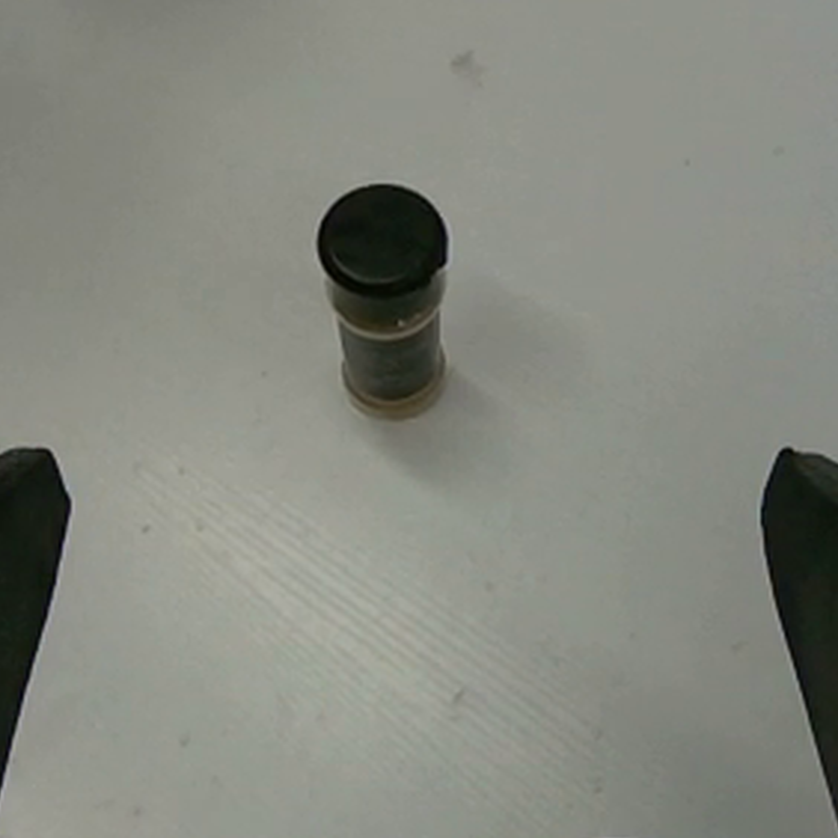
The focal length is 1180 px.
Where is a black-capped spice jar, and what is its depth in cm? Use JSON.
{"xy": [378, 239], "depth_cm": 36.4}
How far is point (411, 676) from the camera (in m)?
0.40
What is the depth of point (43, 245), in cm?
48.9
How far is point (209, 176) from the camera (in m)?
0.50
